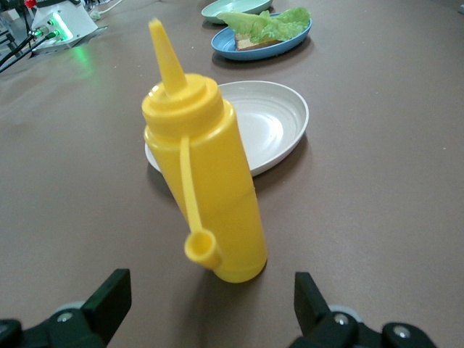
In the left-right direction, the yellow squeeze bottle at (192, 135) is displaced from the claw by 9 mm left.
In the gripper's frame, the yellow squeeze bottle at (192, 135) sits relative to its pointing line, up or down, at 81 mm up.
